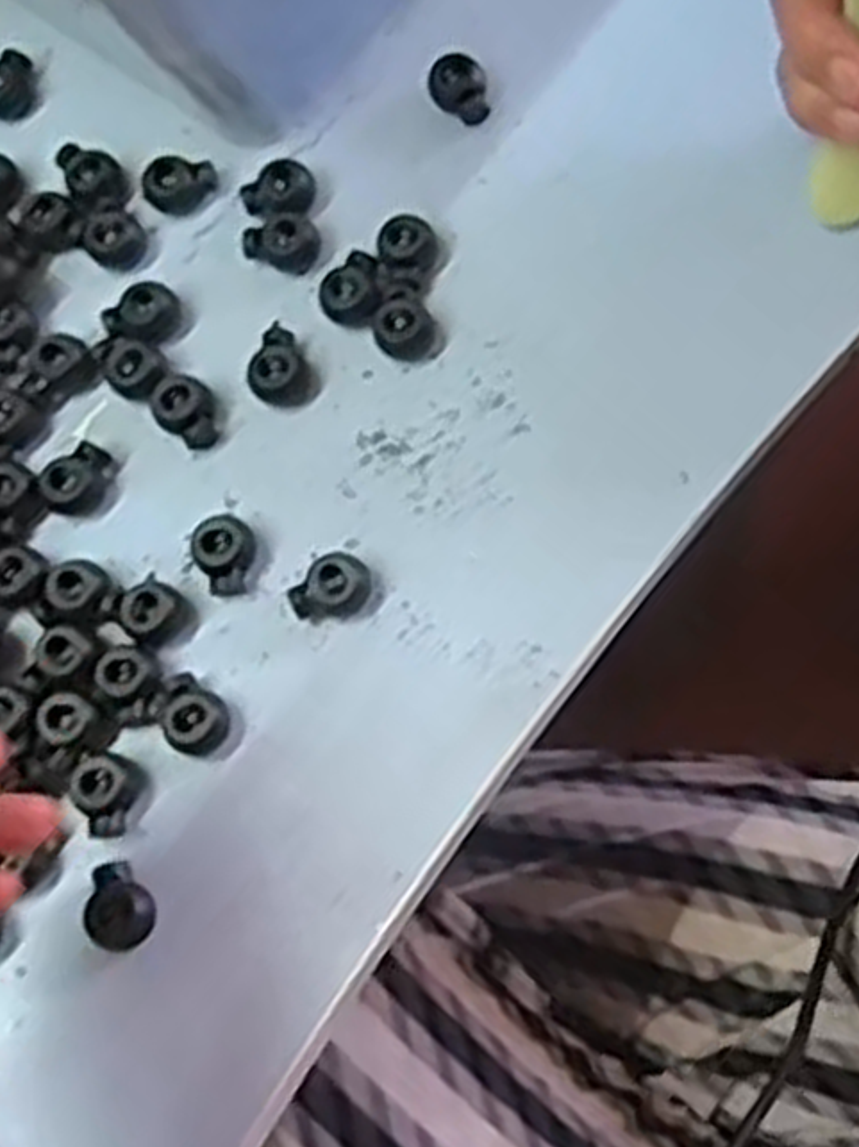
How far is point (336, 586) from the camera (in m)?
0.387
